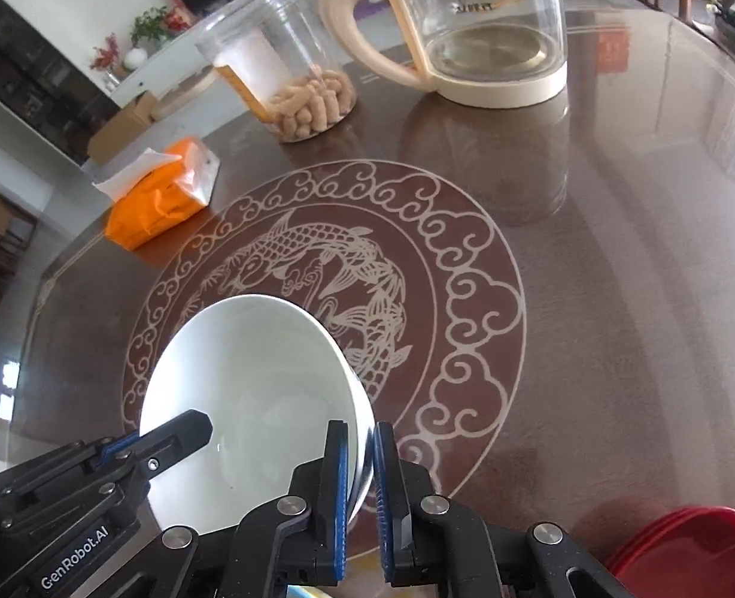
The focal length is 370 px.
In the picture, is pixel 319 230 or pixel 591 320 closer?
pixel 591 320

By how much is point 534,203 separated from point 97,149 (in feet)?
10.285

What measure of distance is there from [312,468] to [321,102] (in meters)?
0.339

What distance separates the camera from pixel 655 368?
16.3 centimetres

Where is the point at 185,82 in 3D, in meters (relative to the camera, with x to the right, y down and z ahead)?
(-1.284, -1.612, 2.117)

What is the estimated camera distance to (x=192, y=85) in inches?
79.00

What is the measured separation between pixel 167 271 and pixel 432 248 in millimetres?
280

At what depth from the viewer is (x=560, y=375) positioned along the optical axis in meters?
0.184

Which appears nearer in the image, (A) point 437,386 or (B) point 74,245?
(A) point 437,386

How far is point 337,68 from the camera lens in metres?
0.318

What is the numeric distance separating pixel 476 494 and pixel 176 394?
0.161 meters

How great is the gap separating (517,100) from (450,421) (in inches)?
10.79

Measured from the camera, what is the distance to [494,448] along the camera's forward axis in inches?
7.10

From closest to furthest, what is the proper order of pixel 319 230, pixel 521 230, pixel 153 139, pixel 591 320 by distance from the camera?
pixel 591 320 → pixel 521 230 → pixel 319 230 → pixel 153 139

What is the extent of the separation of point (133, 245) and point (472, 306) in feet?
1.337

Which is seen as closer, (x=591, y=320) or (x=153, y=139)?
(x=591, y=320)

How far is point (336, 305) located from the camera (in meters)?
0.257

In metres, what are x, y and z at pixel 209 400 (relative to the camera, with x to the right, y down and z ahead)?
(-0.073, 0.046, 0.155)

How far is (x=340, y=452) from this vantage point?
3.84 inches

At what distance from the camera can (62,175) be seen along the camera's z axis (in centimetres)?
284.8

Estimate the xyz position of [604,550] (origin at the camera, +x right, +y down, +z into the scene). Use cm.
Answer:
(12.8, 12.7, 13.1)

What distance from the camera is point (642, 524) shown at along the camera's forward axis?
0.421 feet

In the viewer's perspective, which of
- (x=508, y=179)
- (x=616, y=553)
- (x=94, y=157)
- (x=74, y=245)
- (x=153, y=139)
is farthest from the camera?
(x=94, y=157)
